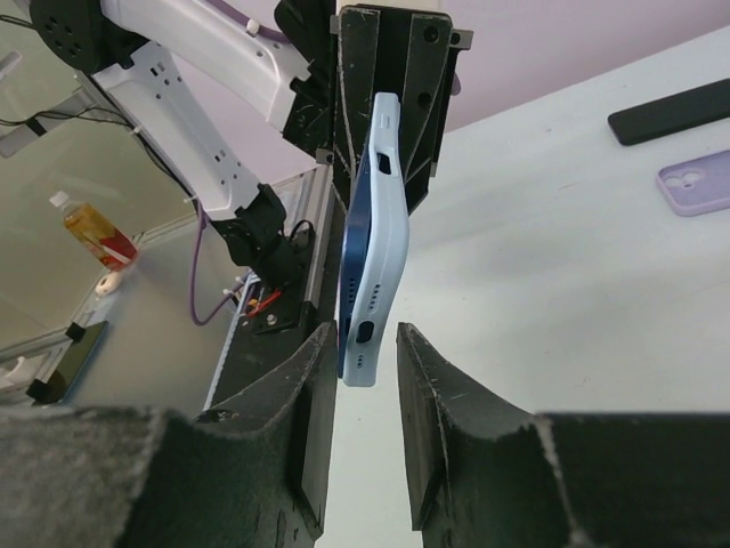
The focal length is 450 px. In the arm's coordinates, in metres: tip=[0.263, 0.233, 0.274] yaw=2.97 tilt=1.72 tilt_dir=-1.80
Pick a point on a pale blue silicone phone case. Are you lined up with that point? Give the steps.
Pale blue silicone phone case: pixel (387, 230)
Going straight down, the gripper lands at: (366, 327)
Gap right in the image ≈ 0.019 m
Gap up in the image ≈ 0.007 m
Image right, in the arm's axes = (cos(yaw), sin(yaw)) = (cos(2.97), sin(2.97)) = (-0.985, 0.171)
Image up, in the arm's axes = (-sin(yaw), cos(yaw)) = (-0.171, -0.985)
Move = gap right · image right + gap up · image up = 0.019 · (-0.985, 0.171) + 0.007 · (-0.171, -0.985) = (-0.020, -0.004) m
Goal = tip + move = (0.263, 0.233) + (-0.020, -0.004) = (0.243, 0.229) m
Distance to move = √((-0.020)² + (-0.004)²) = 0.02040 m
Lined up (within 0.02 m)? 0.02040 ≥ 0.02, so no
